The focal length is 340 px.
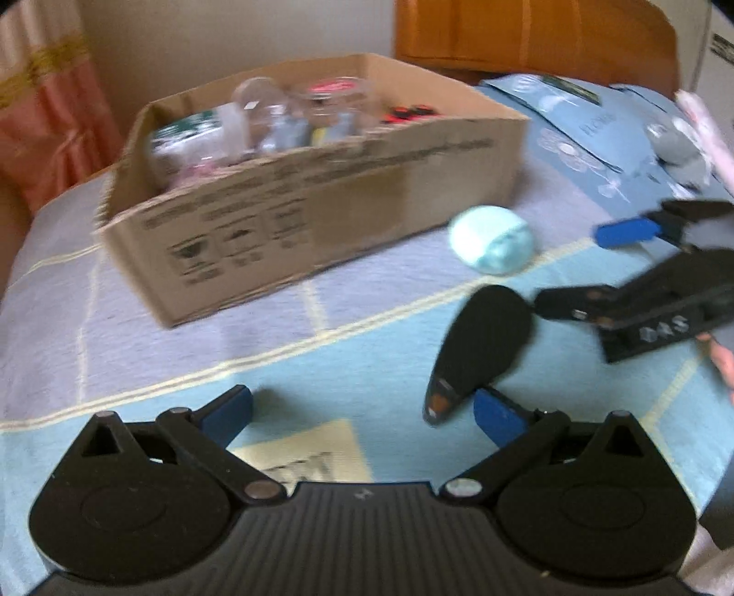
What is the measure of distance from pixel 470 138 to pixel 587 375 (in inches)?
5.80

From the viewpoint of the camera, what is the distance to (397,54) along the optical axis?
0.664m

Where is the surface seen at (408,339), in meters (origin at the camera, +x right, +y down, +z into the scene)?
(0.023, 0.016, 0.173)

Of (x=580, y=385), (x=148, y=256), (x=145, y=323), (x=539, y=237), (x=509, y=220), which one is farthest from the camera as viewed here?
(x=539, y=237)

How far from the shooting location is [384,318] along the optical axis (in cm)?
18.1

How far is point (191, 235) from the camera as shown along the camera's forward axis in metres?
0.139

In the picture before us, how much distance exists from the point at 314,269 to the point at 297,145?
83 millimetres

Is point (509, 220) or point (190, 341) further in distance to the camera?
point (509, 220)

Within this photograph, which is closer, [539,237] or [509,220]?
[509,220]

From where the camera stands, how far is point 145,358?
16.2 centimetres

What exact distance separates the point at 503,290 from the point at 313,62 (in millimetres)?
314

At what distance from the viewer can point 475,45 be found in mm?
633

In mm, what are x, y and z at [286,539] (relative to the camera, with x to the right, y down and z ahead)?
(-12, 38, 46)

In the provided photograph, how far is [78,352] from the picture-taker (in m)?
0.160

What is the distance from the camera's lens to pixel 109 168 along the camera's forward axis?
0.994 feet

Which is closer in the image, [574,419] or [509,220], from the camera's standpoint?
[574,419]

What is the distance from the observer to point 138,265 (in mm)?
133

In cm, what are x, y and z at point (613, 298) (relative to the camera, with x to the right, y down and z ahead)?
(11.0, -0.4, 12.2)

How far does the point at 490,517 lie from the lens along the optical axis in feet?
0.167

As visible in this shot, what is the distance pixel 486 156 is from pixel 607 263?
12.8 cm

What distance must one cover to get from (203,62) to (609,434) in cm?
93.8

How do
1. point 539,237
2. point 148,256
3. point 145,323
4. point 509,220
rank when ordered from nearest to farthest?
1. point 148,256
2. point 145,323
3. point 509,220
4. point 539,237

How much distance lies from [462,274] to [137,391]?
19.8cm
